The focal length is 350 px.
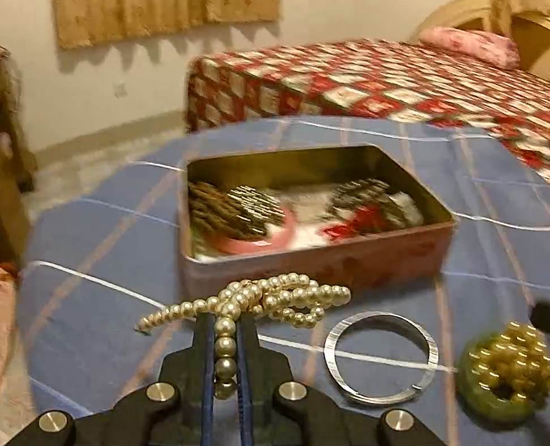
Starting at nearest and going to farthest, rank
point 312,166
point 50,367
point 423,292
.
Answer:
point 50,367, point 423,292, point 312,166

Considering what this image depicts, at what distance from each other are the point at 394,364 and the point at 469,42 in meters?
2.15

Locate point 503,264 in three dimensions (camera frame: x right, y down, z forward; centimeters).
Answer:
(20.8, 3.5, 26.5)

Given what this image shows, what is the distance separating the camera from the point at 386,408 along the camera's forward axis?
167 mm

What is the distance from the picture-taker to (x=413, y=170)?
15.99 inches

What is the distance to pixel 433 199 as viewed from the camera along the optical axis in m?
0.27

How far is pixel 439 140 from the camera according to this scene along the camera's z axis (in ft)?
1.51

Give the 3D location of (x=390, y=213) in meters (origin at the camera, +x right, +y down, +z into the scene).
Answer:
(0.101, -0.009, 0.293)

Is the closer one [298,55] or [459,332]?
[459,332]

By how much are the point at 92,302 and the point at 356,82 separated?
2.523 feet

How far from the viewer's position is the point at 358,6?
101.55 inches

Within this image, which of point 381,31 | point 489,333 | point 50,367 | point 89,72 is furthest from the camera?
point 381,31

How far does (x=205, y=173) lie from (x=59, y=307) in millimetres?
181

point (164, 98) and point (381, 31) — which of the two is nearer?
point (164, 98)

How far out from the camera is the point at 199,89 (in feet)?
4.42

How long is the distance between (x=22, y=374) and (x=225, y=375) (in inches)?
39.28

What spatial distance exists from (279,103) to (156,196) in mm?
662

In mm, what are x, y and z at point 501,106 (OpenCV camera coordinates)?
(634, -315, 775)

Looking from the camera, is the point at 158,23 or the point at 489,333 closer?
the point at 489,333

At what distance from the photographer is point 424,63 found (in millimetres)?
1300

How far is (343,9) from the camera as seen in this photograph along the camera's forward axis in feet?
8.24

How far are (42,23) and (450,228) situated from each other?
2200 mm

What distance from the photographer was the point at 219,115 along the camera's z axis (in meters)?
1.27
